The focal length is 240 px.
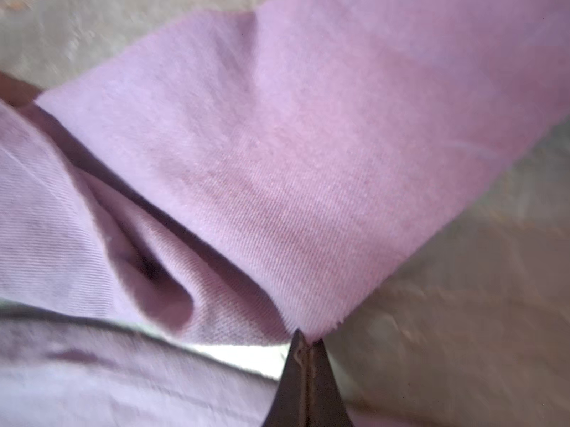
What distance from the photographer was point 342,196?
3.87 inches

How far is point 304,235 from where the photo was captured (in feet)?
0.33

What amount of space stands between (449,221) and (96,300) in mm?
160

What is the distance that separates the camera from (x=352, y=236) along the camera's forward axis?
0.317 ft

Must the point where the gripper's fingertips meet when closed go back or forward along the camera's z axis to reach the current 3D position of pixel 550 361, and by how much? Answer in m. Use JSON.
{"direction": "back", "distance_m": 0.018}

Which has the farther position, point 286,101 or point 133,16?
point 133,16

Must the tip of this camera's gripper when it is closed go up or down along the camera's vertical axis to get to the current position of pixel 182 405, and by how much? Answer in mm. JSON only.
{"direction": "down", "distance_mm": 35}

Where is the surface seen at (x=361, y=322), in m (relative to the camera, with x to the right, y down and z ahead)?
(0.032, 0.042, 0.098)

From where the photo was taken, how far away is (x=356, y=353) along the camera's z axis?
0.10 metres

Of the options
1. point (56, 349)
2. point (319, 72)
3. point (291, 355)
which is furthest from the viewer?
point (56, 349)

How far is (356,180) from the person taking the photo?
98 mm

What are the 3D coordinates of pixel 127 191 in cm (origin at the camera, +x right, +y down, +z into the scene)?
(-7.7, -1.1, 12.5)

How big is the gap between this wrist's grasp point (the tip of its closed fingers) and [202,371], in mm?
53

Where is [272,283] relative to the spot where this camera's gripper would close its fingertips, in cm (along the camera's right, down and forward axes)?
(-1.1, -2.2, 0.5)

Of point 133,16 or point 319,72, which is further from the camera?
point 133,16

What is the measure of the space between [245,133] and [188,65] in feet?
0.15

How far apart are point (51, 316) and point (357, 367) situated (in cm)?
16.0

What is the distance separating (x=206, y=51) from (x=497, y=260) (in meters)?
0.15

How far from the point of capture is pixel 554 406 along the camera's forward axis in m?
0.08

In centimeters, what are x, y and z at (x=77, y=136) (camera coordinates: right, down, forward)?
(-11.1, -3.9, 13.7)

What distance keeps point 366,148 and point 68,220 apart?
139 millimetres

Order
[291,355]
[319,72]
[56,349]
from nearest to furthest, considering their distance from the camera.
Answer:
[291,355] < [319,72] < [56,349]

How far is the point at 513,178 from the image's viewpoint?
0.09m

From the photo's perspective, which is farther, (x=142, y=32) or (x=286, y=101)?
(x=142, y=32)

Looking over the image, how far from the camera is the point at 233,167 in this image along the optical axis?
0.358ft

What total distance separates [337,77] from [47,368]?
189 millimetres

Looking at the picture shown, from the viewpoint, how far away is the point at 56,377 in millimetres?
128
